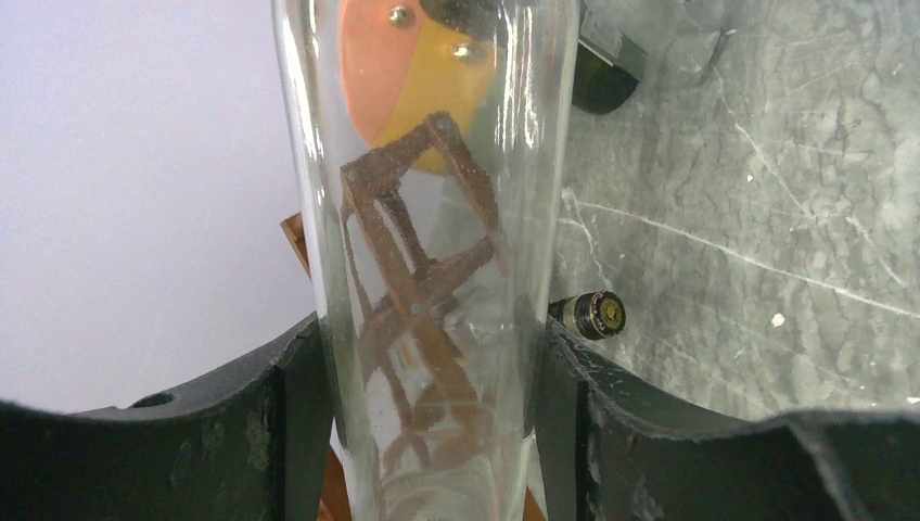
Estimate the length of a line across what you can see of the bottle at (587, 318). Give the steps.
True size ≈ 2.7 cm
Endpoints: (582, 295), (593, 340)
Apparent size = √((593 - 582)² + (340 - 295)²) = 46 px
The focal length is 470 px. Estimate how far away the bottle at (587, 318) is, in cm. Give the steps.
Depth = focal length · true size / apparent size = 470 · 2.7 / 46 = 27.6 cm
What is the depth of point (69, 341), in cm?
50.0
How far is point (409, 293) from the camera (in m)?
0.10
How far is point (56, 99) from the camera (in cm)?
50.0
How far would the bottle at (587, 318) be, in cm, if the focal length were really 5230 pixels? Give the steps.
Depth = focal length · true size / apparent size = 5230 · 2.7 / 46 = 307.0 cm
